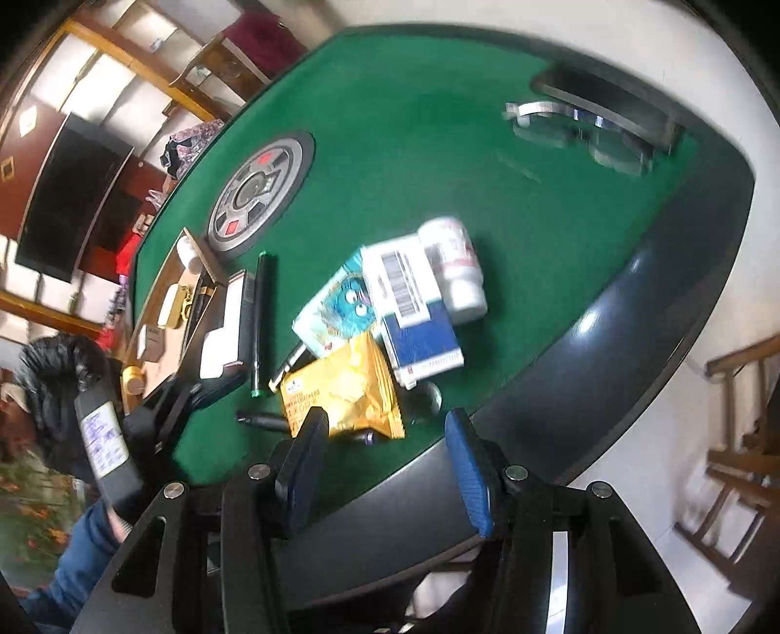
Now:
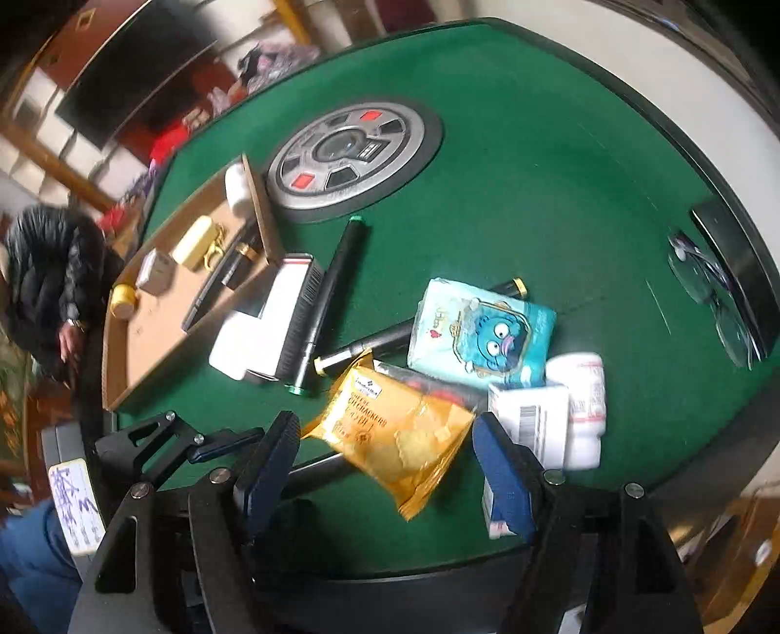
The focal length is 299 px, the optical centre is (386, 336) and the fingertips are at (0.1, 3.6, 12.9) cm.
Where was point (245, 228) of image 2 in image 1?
[202, 277]
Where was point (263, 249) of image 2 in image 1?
[213, 282]
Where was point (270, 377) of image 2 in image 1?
[237, 361]
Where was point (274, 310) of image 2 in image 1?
[230, 316]
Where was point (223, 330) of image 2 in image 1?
[203, 350]
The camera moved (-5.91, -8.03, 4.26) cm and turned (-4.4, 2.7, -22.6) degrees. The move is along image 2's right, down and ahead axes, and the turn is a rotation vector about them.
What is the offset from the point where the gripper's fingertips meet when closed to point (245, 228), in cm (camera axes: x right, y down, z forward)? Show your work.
In image 1: (202, 277)
Lens distortion: too large to triangulate
Estimated depth ≈ 26.6 cm
Right of the camera ≈ -14.4 cm
Down from the camera ≈ -11.0 cm
Offset = (right, down, depth) - fingertips = (-14.4, -11.0, 26.6) - (0.1, 3.6, 12.9) = (-14.5, -14.6, 13.7) cm
If I closed now, would that point be between the fingertips? no
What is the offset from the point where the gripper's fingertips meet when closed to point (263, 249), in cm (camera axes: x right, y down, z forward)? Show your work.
In image 1: (213, 282)
Lens distortion: too large to triangulate
Estimated depth ≈ 26.2 cm
Right of the camera ≈ -12.0 cm
Down from the camera ≈ -8.4 cm
Offset = (right, down, depth) - fingertips = (-12.0, -8.4, 26.2) - (0.1, 3.6, 12.9) = (-12.1, -12.0, 13.3) cm
If I closed now, would that point be between the fingertips? no
